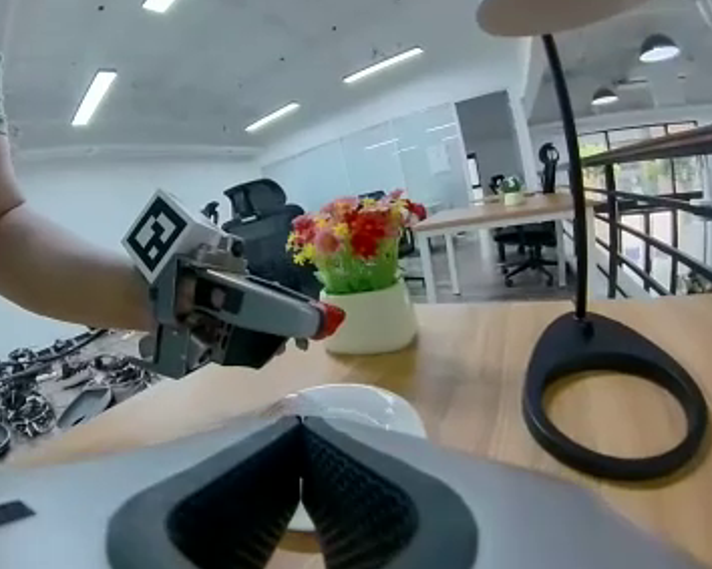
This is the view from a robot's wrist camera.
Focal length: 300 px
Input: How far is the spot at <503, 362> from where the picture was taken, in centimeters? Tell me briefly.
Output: About 29.4 centimetres from the camera.
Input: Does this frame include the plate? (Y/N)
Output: Y
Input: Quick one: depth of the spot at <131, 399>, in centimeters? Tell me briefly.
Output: Roughly 32.9 centimetres.
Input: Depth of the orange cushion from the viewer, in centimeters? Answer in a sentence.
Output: I don't see an orange cushion.
